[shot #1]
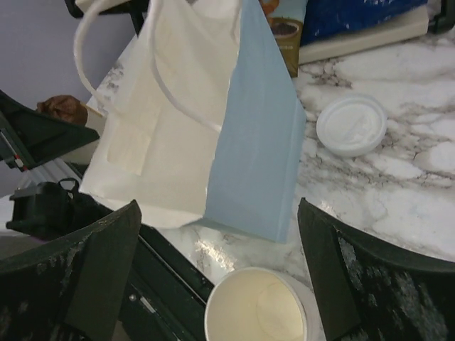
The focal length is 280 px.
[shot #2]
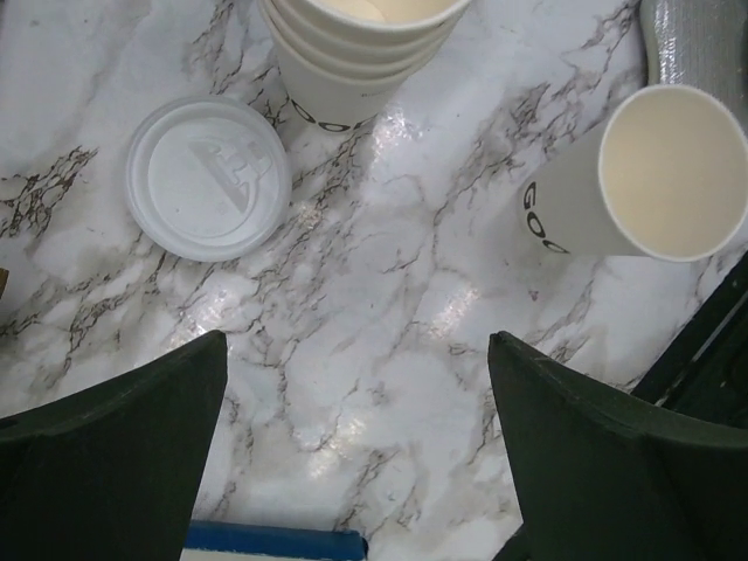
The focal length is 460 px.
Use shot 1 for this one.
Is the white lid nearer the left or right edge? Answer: right
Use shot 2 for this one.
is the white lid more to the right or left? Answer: left
